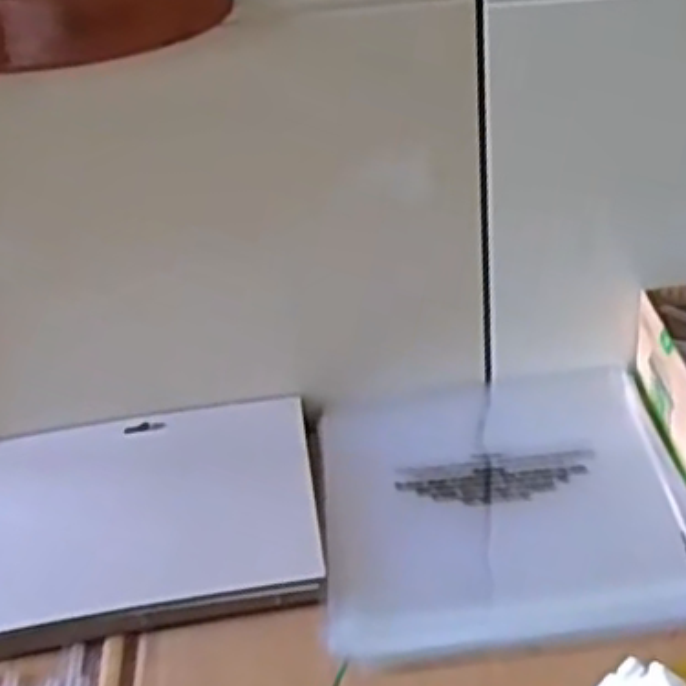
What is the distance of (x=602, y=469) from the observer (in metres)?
0.652

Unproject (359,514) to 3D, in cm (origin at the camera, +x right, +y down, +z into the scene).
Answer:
(1.0, 9.9, 63.1)

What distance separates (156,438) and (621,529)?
11.55 inches

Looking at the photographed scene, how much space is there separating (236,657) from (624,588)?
0.206 meters

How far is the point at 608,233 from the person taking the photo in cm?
71.7

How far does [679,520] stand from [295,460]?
0.230 m

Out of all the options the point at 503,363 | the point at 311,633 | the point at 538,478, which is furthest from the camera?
the point at 503,363

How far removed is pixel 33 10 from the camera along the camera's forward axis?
21.85 inches

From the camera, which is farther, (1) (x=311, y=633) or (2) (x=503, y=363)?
(2) (x=503, y=363)

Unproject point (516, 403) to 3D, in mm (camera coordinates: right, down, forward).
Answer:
(117, 40, 722)

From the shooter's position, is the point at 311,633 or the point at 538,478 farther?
the point at 538,478

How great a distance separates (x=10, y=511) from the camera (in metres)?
0.663

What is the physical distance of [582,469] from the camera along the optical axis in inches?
25.85

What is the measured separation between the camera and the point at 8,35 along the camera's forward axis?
55.8 centimetres

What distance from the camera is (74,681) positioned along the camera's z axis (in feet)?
1.872

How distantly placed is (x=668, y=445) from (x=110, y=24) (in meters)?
0.400

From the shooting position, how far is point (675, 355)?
0.638 metres

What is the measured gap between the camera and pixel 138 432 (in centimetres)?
70.7

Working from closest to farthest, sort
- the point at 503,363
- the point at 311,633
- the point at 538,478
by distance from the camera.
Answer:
the point at 311,633, the point at 538,478, the point at 503,363

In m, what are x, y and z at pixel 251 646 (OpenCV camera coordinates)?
(-0.046, 0.155, 0.569)

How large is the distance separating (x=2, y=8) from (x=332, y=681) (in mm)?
367

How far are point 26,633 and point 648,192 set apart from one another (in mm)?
458
